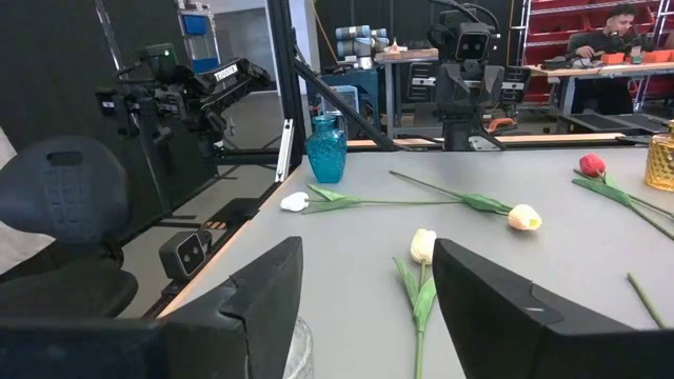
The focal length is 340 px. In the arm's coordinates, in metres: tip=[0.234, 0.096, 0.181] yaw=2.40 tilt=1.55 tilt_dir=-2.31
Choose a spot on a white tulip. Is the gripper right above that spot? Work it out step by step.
White tulip: at (422, 245)
Spot straight below the gripper: below the picture
Error right in the picture: about 0.066 m
Error up in the picture: about 0.255 m
Picture right, in the arm's axes = (cos(yaw), sin(yaw)) = (cos(2.40), sin(2.40)) = (-0.737, 0.675)
Picture up, in the arm's axes = (-sin(yaw), cos(yaw)) = (-0.675, -0.737)
Move = error right * picture right + error up * picture up = 0.066 * (-0.737, 0.675) + 0.255 * (-0.675, -0.737) = (-0.221, -0.143) m
Target = tip + move = (0.234, 0.096) + (-0.221, -0.143) = (0.013, -0.047) m
Length of the move = sqrt((-0.221)^2 + (-0.143)^2) = 0.263 m
Lined up (within 0.02 m)? 0.263 >= 0.02, so no
